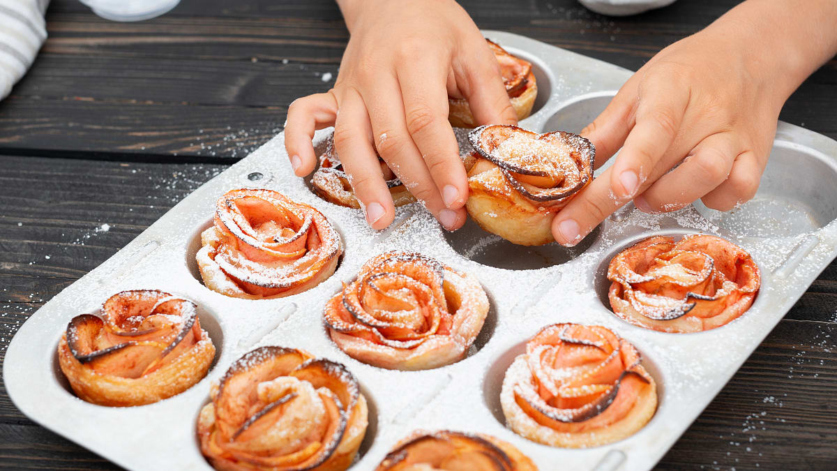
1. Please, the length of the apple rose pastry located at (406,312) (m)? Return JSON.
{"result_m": 0.066}
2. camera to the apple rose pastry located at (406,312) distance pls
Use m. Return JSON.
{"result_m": 0.460}
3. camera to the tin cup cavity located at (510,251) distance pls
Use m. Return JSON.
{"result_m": 0.560}
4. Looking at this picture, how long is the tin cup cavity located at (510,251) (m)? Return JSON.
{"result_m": 0.070}
